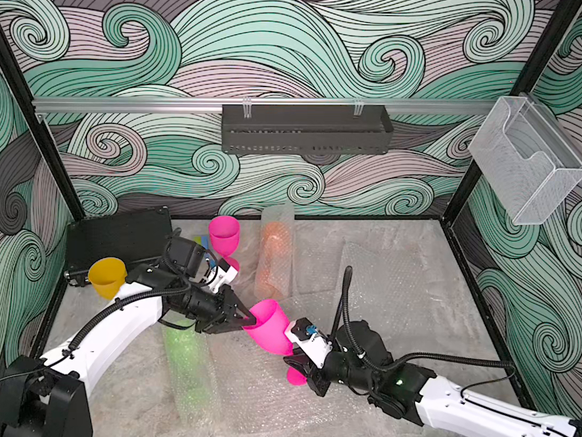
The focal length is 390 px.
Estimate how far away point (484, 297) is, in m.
1.102
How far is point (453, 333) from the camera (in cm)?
97.8
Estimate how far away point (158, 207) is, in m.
1.185
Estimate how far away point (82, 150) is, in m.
1.099
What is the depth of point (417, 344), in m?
0.944
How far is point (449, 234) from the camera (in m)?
1.261
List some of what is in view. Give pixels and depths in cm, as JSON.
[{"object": "black case box", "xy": [143, 236], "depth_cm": 120.4}]
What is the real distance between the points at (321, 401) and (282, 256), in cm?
38.2
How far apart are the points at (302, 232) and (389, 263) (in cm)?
26.9
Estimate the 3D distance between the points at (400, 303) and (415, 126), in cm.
47.4
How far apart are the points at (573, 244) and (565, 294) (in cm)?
10.8
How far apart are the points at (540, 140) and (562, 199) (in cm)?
14.6
